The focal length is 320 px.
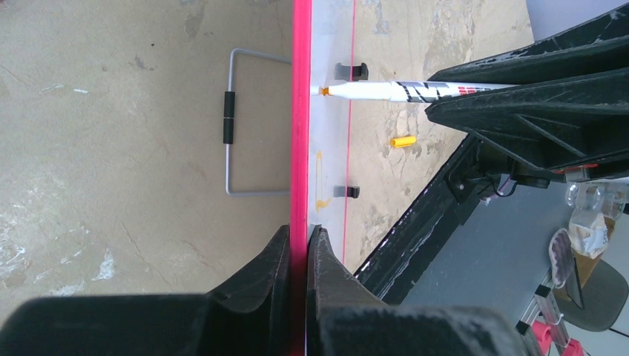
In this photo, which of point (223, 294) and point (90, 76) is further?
point (90, 76)

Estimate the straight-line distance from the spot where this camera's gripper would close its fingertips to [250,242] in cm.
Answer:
23.7

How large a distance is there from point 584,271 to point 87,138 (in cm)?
145.8

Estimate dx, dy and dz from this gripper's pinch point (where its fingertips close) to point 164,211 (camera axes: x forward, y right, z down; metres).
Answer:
(0.166, -0.146, 0.006)

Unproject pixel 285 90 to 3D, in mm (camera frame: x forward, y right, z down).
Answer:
(365, -39, -104)

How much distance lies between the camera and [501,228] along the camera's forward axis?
0.665 m

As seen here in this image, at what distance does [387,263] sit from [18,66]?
1.555 ft

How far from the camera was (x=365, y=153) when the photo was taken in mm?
442

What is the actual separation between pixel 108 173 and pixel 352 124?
0.921ft

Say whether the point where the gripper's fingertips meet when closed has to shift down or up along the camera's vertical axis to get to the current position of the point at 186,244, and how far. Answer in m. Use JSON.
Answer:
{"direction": "down", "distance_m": 0.042}

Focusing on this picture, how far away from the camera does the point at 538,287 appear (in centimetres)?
80.8

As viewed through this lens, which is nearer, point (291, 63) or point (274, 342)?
point (274, 342)

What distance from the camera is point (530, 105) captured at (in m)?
0.139

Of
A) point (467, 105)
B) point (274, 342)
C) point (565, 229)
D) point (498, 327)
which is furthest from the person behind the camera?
point (565, 229)

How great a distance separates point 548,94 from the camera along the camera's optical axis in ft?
0.439

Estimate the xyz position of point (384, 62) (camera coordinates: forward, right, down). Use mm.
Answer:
(437, 90, -163)

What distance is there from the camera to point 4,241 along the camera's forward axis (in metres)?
0.254

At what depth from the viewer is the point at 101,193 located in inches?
11.19

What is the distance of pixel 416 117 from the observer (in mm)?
487

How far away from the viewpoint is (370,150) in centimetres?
44.7

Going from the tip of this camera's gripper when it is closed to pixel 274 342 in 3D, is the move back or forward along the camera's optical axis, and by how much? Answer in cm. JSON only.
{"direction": "back", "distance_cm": 7.9}

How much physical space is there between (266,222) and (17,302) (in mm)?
227

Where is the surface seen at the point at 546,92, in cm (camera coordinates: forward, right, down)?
(13.3, 9.6, -3.7)

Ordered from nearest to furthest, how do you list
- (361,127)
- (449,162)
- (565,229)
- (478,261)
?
1. (361,127)
2. (449,162)
3. (478,261)
4. (565,229)

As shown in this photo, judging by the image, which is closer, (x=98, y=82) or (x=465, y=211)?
(x=98, y=82)

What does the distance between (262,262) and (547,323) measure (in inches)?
41.07

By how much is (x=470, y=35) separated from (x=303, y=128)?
21.39 inches
